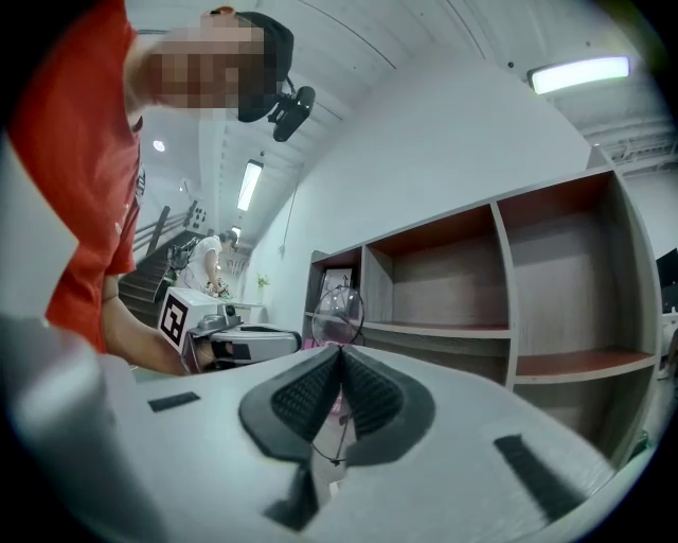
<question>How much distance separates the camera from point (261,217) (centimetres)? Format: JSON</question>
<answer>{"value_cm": 333.6}</answer>
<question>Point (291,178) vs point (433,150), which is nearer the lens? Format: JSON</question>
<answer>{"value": "point (433,150)"}</answer>
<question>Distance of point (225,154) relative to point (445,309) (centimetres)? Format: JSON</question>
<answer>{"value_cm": 294.5}</answer>
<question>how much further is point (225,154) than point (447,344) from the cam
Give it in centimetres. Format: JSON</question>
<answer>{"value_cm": 142.1}</answer>
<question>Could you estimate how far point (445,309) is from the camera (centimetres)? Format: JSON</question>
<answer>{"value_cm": 34.6}</answer>
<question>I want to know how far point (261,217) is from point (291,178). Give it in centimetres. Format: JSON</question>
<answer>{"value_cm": 153.9}</answer>
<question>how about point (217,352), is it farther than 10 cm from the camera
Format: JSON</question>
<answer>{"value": true}</answer>
